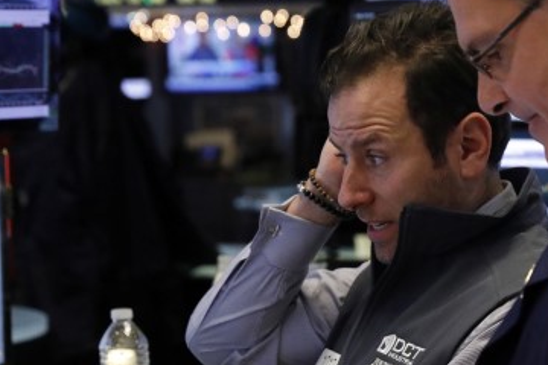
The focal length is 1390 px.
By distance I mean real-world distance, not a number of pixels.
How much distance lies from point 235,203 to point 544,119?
5788 mm

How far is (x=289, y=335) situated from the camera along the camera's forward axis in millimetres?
2379

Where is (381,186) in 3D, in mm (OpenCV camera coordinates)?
(154, 5, 1997)

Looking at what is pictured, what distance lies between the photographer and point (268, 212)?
2.35m

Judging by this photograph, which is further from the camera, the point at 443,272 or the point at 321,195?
the point at 321,195

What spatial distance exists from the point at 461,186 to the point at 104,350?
872 mm

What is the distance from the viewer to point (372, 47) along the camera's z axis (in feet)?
6.57

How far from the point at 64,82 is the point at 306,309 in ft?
9.46

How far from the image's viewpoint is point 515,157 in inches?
119

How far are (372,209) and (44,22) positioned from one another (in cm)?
90

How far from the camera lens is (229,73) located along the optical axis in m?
10.7

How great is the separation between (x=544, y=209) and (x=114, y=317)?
90 cm

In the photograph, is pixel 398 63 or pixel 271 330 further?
pixel 271 330

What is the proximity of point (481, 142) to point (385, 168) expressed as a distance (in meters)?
0.14

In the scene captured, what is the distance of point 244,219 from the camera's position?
7.39 metres

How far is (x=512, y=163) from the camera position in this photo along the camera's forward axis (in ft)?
9.91

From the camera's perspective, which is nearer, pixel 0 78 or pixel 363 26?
pixel 363 26

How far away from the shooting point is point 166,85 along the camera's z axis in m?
10.7

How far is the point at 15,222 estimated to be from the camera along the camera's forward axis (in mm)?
5082

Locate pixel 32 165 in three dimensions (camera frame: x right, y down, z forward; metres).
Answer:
(-0.85, -0.06, 5.00)

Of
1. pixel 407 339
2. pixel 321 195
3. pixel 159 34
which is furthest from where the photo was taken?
pixel 159 34

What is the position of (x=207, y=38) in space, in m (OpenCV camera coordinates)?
(-0.50, -1.08, 10.63)

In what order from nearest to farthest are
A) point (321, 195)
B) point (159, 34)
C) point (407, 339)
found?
1. point (407, 339)
2. point (321, 195)
3. point (159, 34)
